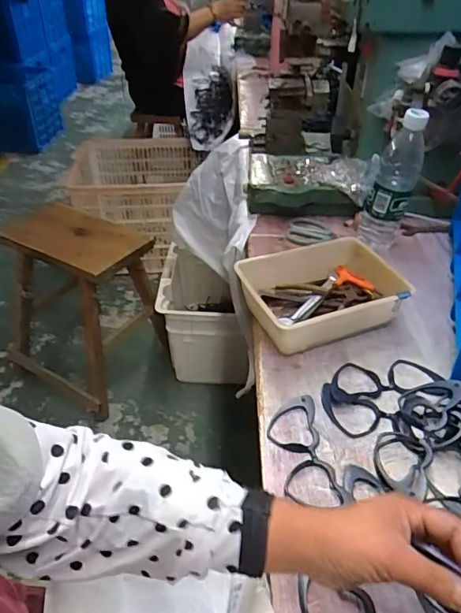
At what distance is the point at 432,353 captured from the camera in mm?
640

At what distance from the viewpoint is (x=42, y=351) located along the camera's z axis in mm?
1668

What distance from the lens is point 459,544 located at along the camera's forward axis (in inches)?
12.80

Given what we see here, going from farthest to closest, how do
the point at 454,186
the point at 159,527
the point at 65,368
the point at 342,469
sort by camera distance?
the point at 65,368, the point at 454,186, the point at 342,469, the point at 159,527

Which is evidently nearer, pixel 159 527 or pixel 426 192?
pixel 159 527

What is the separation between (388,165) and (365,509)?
577 mm

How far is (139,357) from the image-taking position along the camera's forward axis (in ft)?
5.324

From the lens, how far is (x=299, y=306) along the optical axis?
685 mm

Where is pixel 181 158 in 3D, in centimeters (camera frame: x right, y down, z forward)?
(-23.5, -70.5, 228.9)

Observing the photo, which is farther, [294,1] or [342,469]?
[294,1]

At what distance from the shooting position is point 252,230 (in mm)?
866

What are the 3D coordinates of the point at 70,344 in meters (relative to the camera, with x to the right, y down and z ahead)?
(-0.560, 0.134, 1.685)

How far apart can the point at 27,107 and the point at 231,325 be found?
1.938 m

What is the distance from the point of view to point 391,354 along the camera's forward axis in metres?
0.642

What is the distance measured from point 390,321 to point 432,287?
12.6 centimetres

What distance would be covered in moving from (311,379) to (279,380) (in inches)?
1.57

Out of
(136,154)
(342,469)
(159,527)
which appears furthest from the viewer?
(136,154)

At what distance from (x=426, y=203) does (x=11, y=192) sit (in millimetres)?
2190

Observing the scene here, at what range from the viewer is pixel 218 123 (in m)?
1.930

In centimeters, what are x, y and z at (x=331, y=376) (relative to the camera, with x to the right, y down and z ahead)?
(12.4, 8.6, 59.0)

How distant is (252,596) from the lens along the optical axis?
0.396 meters

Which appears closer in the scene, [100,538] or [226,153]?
[100,538]

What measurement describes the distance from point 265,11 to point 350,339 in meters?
1.578
